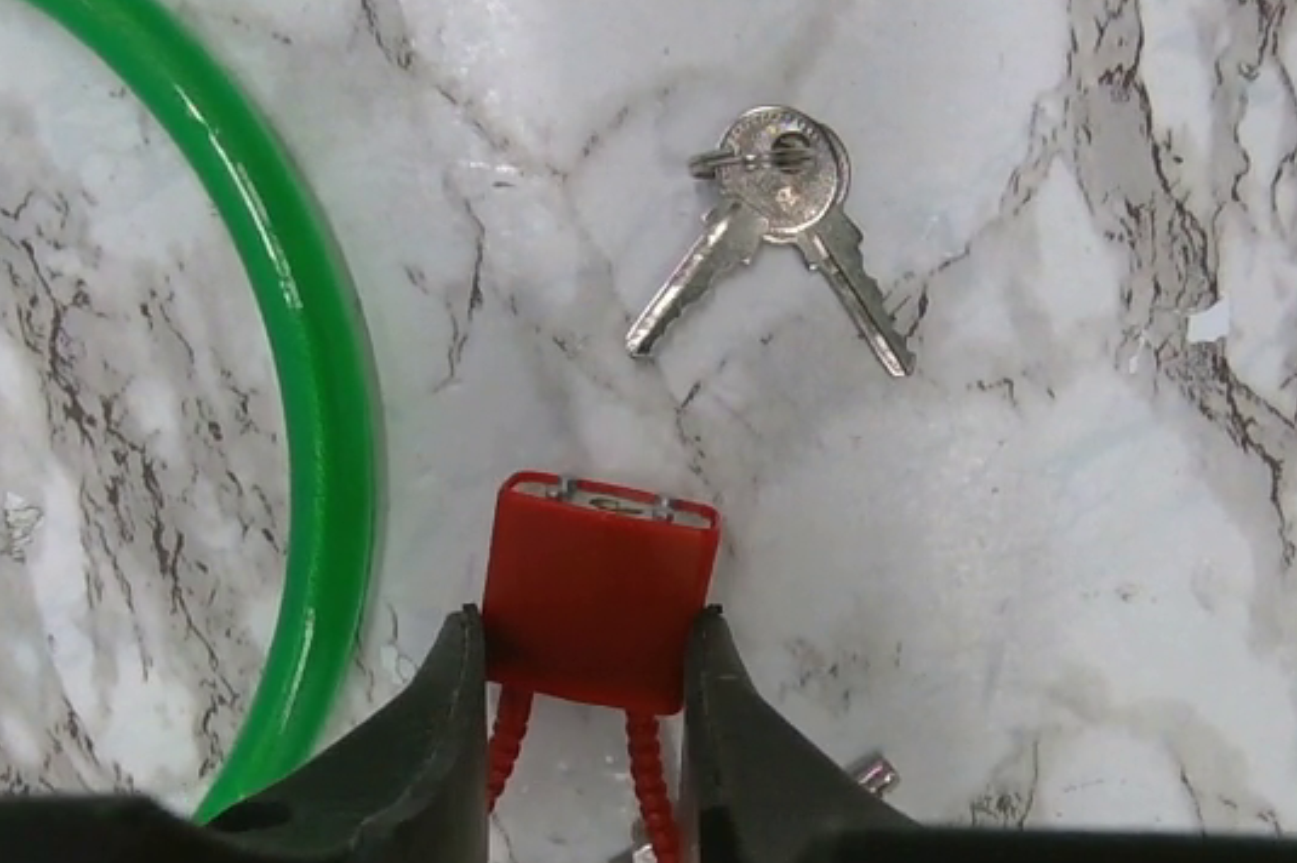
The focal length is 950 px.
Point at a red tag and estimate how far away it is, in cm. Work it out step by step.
Position in the image: (600, 566)
Edge pixels: (487, 571), (696, 614)
Size in pixels = sqrt((696 - 487)^2 + (614 - 571)^2) = 213 px
Real size: about 3.1 cm
Distance from the camera = focal length * real size / size in pixels = 950 * 3.1 / 213 = 13.8 cm
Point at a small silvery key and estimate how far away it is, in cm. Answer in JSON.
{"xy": [776, 166], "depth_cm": 14.9}
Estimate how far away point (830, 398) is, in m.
0.157
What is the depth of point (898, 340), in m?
0.155
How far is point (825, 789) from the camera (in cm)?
8.2
